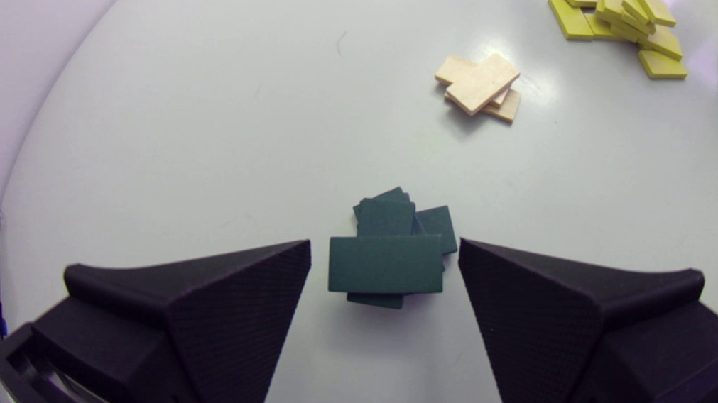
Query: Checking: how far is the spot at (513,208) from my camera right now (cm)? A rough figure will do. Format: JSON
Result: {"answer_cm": 14}
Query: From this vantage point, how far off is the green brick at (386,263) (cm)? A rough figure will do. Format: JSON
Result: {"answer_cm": 12}
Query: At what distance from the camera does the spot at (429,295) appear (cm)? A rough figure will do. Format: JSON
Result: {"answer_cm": 14}
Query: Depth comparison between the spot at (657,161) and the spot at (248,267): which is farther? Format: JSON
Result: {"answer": "spot at (657,161)"}
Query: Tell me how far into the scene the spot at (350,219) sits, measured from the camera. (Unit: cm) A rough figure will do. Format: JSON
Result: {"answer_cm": 16}
